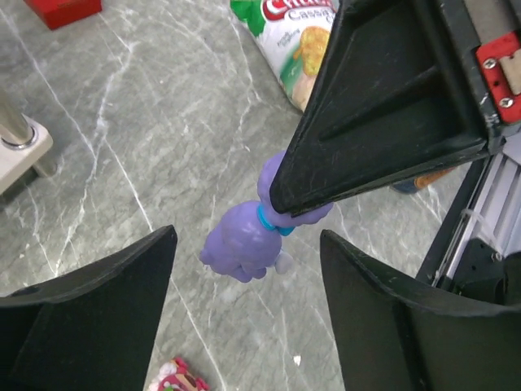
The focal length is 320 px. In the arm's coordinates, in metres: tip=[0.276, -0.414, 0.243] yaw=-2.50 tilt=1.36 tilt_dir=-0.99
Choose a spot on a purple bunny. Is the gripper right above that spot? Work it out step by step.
Purple bunny: at (242, 246)
Spot straight below the gripper: (242, 243)
Error right in the picture ≈ 0.001 m
Error up in the picture ≈ -0.001 m
Picture right, in the arm's axes = (cos(yaw), sin(yaw)) = (cos(-2.50), sin(-2.50)) = (-0.801, -0.598)
Picture up, in the arm's axes = (-sin(yaw), cos(yaw)) = (0.598, -0.801)
Move = error right × picture right + error up × picture up = 0.001 × (-0.801, -0.598) + (-0.001) × (0.598, -0.801) = (-0.001, 0.000) m
New position = tip + move = (0.276, -0.414) + (-0.001, 0.000) = (0.275, -0.414) m
Distance to move = √((-0.001)² + 0.000²) = 0.001 m
Lined up (within 0.02 m)? 0.001 < 0.02, so yes
